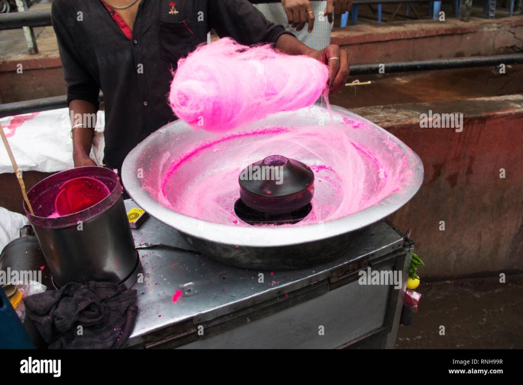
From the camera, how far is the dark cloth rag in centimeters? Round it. 94 centimeters
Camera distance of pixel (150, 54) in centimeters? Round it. 151 centimeters
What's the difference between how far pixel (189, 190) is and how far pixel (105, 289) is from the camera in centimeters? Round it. 29 centimeters
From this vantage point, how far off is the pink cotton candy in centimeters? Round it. 108 centimeters
